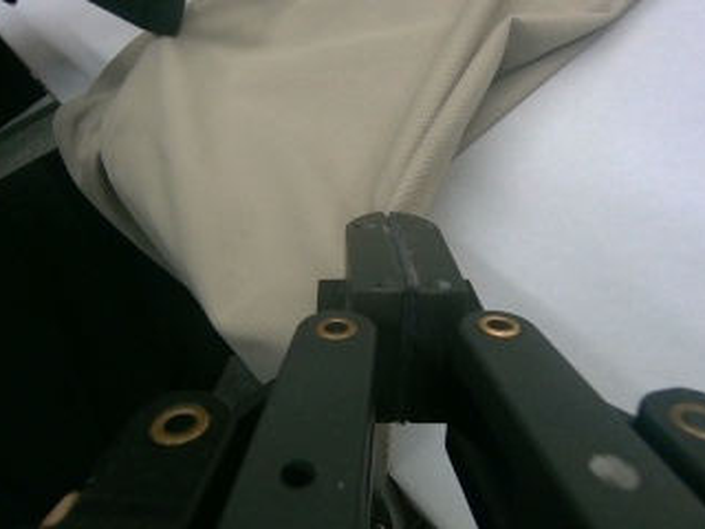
What's the distance from my viewpoint to the cloth at (307, 122)? Tell me briefly.
=> The cloth at (307, 122) has a depth from the camera of 15.9 centimetres.
What's the distance from my viewpoint to pixel (45, 461)? Tell me briefly.
=> Pixel (45, 461) has a depth from the camera of 24.6 centimetres.
What's the distance from my viewpoint to pixel (161, 177)? Tell me briefly.
=> Pixel (161, 177) has a depth from the camera of 15.3 centimetres.
What's the distance from my viewpoint to pixel (358, 314)? Tell me briefly.
=> Pixel (358, 314) has a depth from the camera of 8.1 centimetres.
What's the distance from my viewpoint to pixel (701, 371)? Tell me briefly.
=> Pixel (701, 371) has a depth from the camera of 11.2 centimetres.
What's the distance from my viewpoint to pixel (556, 54)? Tell me briefly.
=> Pixel (556, 54) has a depth from the camera of 17.6 centimetres.
How far is pixel (51, 373) from where the picture was taken? Tell me briefly.
=> Pixel (51, 373) has a depth from the camera of 27.1 centimetres.
Along the viewing direction, how far away is pixel (637, 144)? Tell me briefly.
=> The camera is separated from pixel (637, 144) by 15.0 centimetres.
